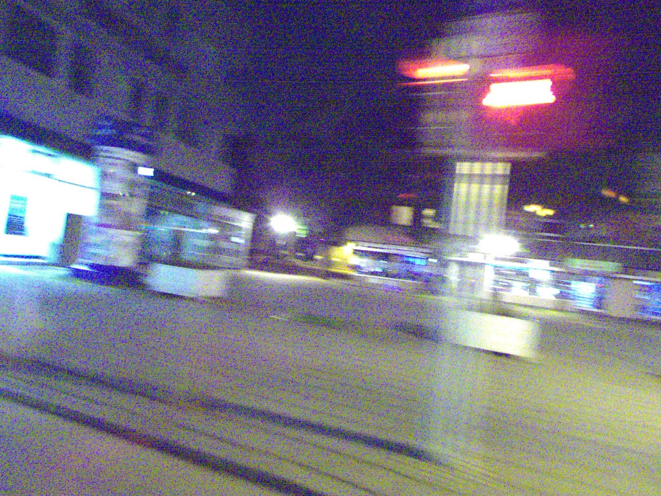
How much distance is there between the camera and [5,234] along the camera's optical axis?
39.7 feet

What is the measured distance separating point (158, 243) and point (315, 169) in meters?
9.74

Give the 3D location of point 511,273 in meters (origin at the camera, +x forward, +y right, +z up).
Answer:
(29.19, 13.00, -1.80)

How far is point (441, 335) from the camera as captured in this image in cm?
914

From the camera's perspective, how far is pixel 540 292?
28351 mm

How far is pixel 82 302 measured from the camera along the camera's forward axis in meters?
7.58

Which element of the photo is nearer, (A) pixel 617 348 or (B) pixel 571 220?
(A) pixel 617 348

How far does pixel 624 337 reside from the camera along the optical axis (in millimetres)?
14093

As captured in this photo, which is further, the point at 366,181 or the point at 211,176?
the point at 366,181

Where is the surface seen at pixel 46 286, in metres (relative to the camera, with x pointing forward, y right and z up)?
(8.91, -6.21, -0.81)

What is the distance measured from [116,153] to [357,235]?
22.6 meters

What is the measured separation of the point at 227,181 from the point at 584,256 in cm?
2301

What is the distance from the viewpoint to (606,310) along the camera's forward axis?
89.5ft

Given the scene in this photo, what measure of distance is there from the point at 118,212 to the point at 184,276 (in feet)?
8.92

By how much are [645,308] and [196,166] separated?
1228 inches

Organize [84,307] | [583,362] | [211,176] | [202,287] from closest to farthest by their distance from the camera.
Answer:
[84,307] → [583,362] → [202,287] → [211,176]

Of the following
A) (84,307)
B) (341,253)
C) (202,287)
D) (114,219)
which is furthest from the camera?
(341,253)

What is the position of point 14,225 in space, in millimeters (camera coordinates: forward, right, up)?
(12396, -9581, 642)

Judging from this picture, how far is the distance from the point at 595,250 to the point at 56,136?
2934 cm

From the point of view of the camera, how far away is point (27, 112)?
11575mm

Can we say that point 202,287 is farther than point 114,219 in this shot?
No

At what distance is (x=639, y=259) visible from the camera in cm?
2575

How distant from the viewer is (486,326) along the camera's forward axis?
7352mm
